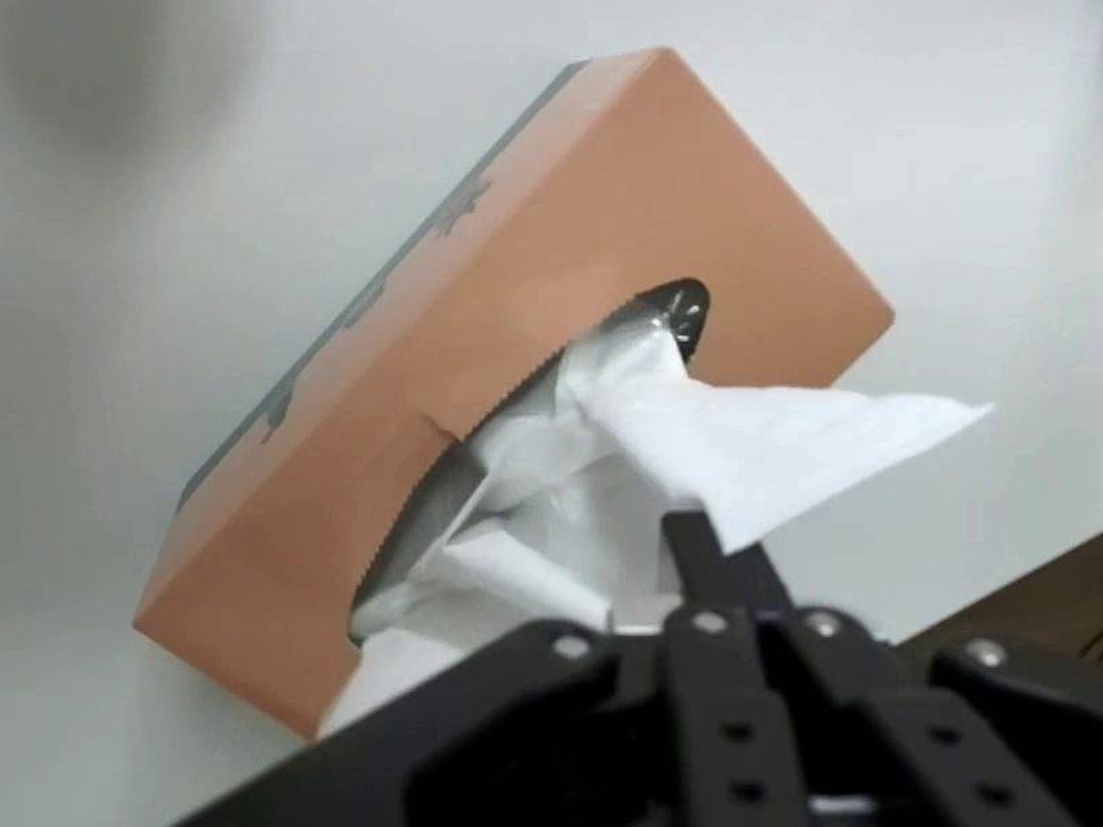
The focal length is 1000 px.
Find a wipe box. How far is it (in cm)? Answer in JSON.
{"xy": [625, 199], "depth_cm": 28.9}
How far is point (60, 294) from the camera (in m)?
0.386
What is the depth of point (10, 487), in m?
0.407
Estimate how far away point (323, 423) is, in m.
0.296
